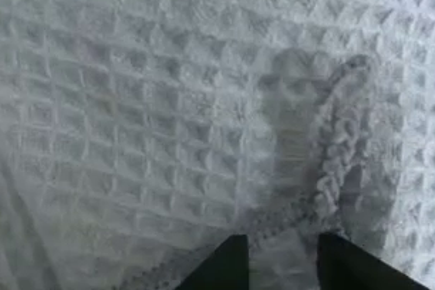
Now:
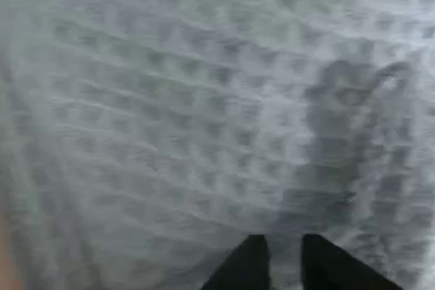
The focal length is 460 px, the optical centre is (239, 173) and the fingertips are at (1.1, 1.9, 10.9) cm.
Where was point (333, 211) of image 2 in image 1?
[298, 206]
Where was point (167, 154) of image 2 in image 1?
[121, 149]
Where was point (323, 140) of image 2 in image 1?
[279, 132]
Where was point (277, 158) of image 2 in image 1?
[234, 152]
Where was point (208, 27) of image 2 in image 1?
[152, 17]
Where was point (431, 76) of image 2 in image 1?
[386, 62]
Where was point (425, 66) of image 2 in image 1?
[380, 52]
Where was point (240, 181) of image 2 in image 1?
[198, 176]
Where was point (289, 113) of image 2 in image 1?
[242, 104]
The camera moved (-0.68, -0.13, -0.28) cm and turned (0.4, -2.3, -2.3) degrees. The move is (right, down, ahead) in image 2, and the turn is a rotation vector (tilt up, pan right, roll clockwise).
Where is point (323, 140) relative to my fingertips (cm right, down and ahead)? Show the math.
Match in image 1: (279, 132)
Lens distortion: small
Without the rotation = (279, 132) rotated by (-0.4, 2.3, 2.3) degrees = (299, 137)
Disparity in x = 299 - 323 = -24 px
Pixels from centre = 299 - 239 = 60 px
Depth = (focal length × move right - pixels from centre × move ahead) / disparity = (460 × (-0.68) - 60 × (-0.28)) / (-24) = (-312.8 - (-16.8)) / (-24) = -296 / (-24) = 12.3 cm
Right of the camera = (x - centre x) × depth / focal length = (323 - 239) × 12.3 / 460 = 2.2 cm
Down from the camera = (y - centre y) × depth / focal length = (140 - 173) × 12.3 / 460 = -0.9 cm
Offset = (right, down, depth) - fingertips = (2.2, -0.9, 12.3) - (1.1, 1.9, 10.9) = (1.1, -2.8, 1.4) cm
Would the fingertips close on that exact spot? no
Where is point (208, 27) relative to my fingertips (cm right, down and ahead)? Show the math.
Match in image 1: (152, 17)
Lens distortion: small
Without the rotation = (152, 17) rotated by (-0.4, 2.3, 2.3) degrees = (177, 19)
Disparity in x = 177 - 208 = -31 px
Pixels from centre = 177 - 239 = -62 px
Depth = (focal length × move right - pixels from centre × move ahead) / disparity = (460 × (-0.68) - (-62) × (-0.28)) / (-31) = (-312.8 - 17.36) / (-31) = -330.16 / (-31) = 10.7 cm
Right of the camera = (x - centre x) × depth / focal length = (208 - 239) × 10.7 / 460 = -0.7 cm
Down from the camera = (y - centre y) × depth / focal length = (27 - 173) × 10.7 / 460 = -3.4 cm
Offset = (right, down, depth) - fingertips = (-0.7, -3.4, 10.7) - (1.1, 1.9, 10.9) = (-1.8, -5.3, -0.2) cm
Would the fingertips close on that exact spot? no
